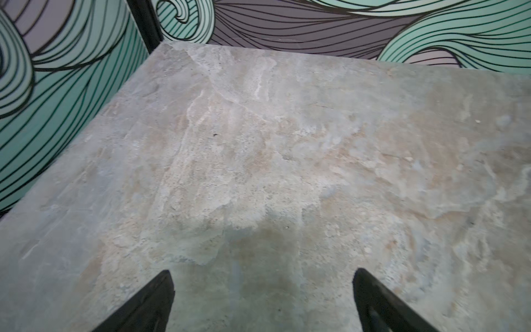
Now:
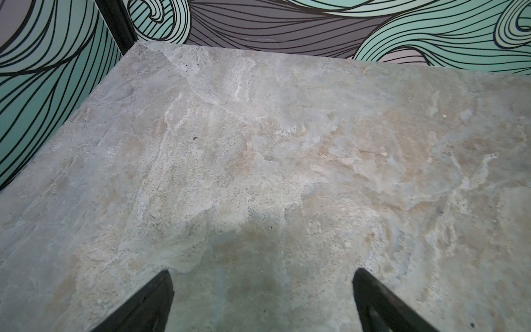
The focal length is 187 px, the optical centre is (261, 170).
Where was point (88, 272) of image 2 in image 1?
[112, 257]
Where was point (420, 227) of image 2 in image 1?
[448, 238]
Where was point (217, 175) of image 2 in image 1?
[236, 172]
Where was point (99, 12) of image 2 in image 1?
[131, 13]
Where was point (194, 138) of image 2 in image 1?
[214, 134]
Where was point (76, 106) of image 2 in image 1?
[105, 101]
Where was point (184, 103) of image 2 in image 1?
[206, 100]
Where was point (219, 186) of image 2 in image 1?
[237, 182]
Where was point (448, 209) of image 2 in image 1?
[480, 221]
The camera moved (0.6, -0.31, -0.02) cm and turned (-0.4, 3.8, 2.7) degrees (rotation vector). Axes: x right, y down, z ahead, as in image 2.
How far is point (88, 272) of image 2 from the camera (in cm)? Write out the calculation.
In image 1: (112, 257)
Lens distortion: small, but non-square pixels can throw off triangulation
Estimated depth: about 14.5 cm
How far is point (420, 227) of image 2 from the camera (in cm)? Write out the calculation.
In image 1: (448, 238)
Lens distortion: small
With the camera's turn undone = (448, 238) rotated by (0.4, -3.8, -2.7) degrees = (427, 224)
Shift in x = 427 - 420 = 7 px, too small to triangulate
Estimated depth: about 17.8 cm
